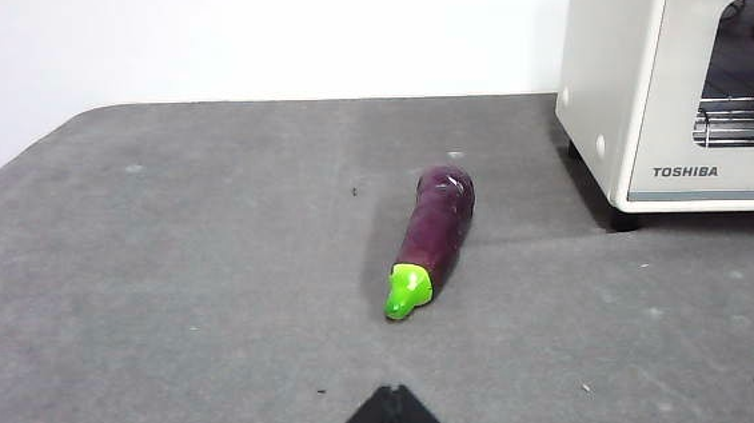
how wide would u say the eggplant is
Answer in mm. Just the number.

39

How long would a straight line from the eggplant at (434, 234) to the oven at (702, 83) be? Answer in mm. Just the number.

183

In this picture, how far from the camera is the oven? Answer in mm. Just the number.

365

